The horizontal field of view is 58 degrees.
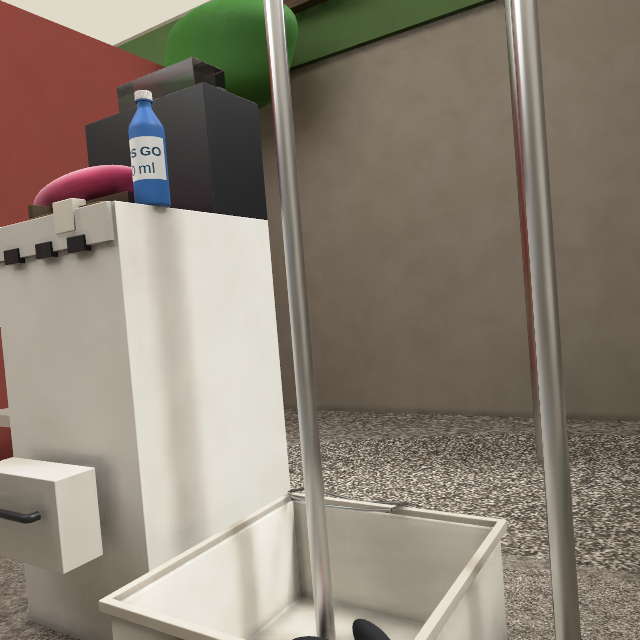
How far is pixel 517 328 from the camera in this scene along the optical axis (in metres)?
2.786

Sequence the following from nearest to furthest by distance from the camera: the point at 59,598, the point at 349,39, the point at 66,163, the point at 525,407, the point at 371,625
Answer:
the point at 371,625 < the point at 59,598 < the point at 66,163 < the point at 525,407 < the point at 349,39

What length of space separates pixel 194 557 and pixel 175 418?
255 mm

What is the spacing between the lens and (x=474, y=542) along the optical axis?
103.1cm

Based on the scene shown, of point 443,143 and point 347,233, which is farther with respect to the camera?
point 347,233

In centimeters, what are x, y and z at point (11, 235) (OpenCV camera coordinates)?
(-62.6, -17.1, 116.6)

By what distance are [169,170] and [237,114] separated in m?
0.202

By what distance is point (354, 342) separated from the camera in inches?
128.49

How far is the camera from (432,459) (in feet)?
7.286

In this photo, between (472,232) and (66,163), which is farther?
(472,232)

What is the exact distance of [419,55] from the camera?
2.947 meters

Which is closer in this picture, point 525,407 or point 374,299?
point 525,407

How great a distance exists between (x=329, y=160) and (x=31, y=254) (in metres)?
2.352

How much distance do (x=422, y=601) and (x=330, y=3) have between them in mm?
3065

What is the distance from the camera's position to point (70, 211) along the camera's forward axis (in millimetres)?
1057

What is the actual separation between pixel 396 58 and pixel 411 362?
160.4 centimetres

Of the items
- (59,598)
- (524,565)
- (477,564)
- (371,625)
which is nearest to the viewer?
(477,564)

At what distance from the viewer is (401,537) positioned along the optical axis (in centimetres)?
110.6

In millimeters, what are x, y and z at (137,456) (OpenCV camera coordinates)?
(-326, 244, 1027)

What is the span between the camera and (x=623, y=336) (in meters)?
2.549

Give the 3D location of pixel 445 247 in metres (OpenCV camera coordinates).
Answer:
(0.643, -0.372, 2.946)

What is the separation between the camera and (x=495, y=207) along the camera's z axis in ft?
9.189

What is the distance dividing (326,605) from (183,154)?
0.963 meters
